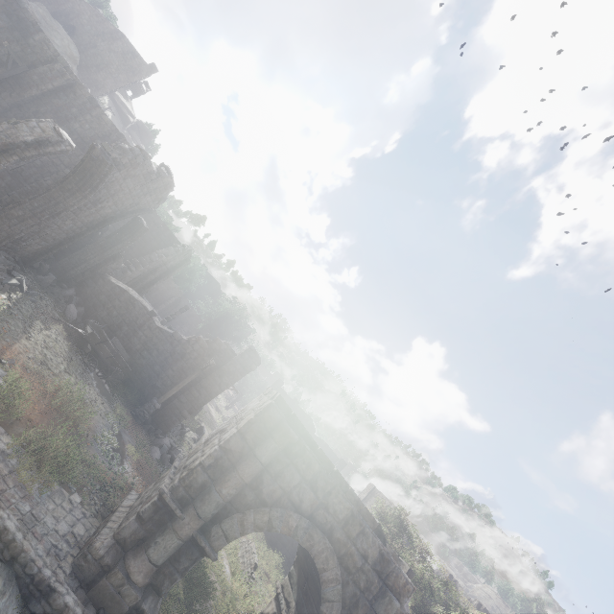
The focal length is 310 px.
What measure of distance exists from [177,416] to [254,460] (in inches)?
454

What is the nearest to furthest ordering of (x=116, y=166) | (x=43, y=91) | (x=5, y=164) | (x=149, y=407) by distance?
1. (x=5, y=164)
2. (x=116, y=166)
3. (x=149, y=407)
4. (x=43, y=91)

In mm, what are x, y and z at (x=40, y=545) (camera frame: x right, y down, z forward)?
(-5833, 5224, 6727)

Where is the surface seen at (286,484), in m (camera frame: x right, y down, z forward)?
(-0.59, 5.03, 8.73)

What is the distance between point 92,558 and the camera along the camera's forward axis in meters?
7.17

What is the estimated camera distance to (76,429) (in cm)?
1023

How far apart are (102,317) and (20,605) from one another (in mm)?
13868

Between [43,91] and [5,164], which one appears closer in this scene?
[5,164]

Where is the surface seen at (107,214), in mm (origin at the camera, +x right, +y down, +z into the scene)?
(-8982, -4177, 13852)

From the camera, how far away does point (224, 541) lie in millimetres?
8031

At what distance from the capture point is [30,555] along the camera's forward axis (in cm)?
624

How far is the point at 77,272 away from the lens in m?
16.6

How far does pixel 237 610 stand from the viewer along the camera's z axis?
11.8 meters

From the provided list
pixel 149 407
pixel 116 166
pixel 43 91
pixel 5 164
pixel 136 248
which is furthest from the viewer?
pixel 136 248

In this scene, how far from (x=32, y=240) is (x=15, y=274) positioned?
1.47 meters

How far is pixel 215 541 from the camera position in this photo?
798 cm

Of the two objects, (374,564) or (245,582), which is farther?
(245,582)

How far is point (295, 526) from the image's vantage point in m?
8.49

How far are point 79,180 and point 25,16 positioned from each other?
15.7 m

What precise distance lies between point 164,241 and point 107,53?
40290mm

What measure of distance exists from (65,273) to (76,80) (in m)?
11.7

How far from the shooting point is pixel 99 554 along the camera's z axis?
283 inches

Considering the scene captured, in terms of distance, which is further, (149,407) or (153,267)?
(153,267)
